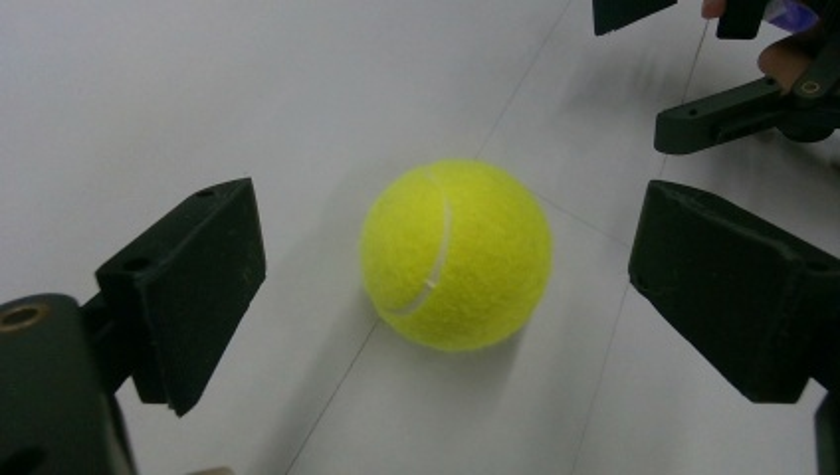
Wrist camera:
### Would you mind estimating how wide the tennis ball at pixel [456, 234] is (cm)?
Approximately 6.0 cm

